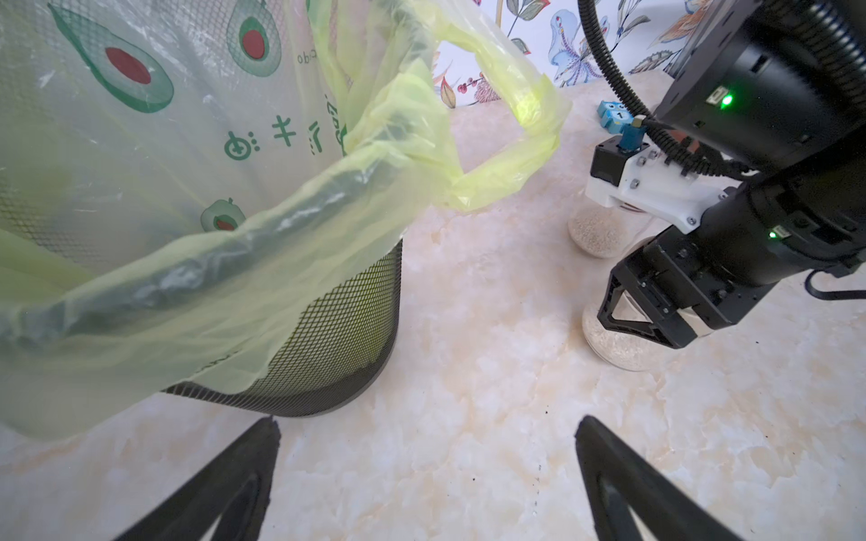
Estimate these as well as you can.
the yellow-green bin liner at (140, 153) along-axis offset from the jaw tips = 15.4 centimetres.
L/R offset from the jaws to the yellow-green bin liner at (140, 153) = 19.7 centimetres left.
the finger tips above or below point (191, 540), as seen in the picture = Above.
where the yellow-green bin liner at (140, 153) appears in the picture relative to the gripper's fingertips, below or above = Above.
